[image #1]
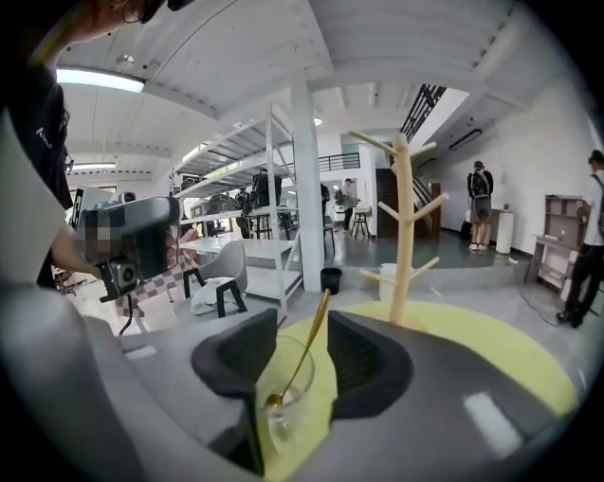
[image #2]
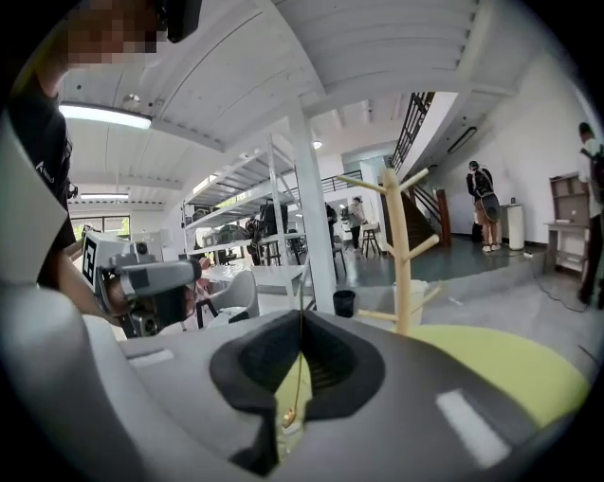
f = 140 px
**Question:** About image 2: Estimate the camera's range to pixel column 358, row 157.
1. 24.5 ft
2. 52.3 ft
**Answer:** 1. 24.5 ft

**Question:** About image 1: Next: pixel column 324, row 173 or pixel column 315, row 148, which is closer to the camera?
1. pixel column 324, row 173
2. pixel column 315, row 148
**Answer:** 2. pixel column 315, row 148

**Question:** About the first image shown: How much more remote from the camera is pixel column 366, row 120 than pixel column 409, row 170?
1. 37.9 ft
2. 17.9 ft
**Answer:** 2. 17.9 ft

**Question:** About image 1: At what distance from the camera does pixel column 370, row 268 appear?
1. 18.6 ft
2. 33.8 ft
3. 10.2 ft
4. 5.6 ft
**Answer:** 4. 5.6 ft

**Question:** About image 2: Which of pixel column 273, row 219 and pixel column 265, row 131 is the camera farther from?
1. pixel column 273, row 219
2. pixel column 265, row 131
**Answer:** 2. pixel column 265, row 131

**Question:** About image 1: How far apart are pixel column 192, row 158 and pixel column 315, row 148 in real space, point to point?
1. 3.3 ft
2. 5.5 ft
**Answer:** 2. 5.5 ft

